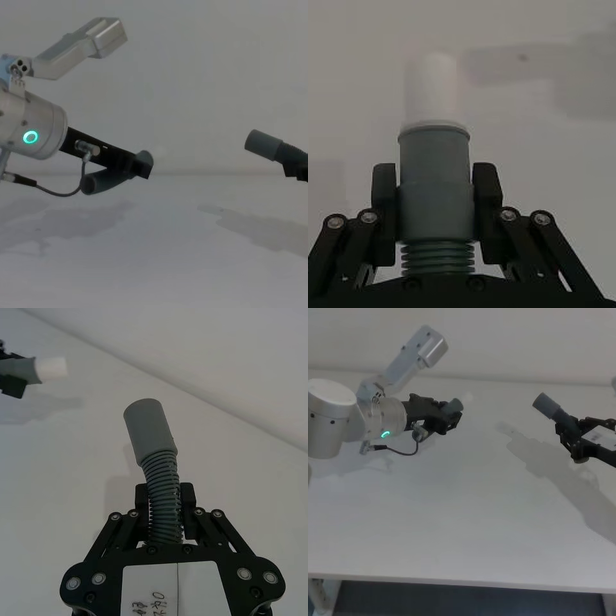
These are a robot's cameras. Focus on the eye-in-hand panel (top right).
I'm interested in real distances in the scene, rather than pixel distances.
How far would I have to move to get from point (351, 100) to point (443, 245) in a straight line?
~14.5 cm
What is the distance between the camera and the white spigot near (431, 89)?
~16.2 cm
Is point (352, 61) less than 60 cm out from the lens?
yes
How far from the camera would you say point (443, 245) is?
~15.1 cm
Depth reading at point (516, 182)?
~24.7 cm
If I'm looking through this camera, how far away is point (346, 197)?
~24.1 cm
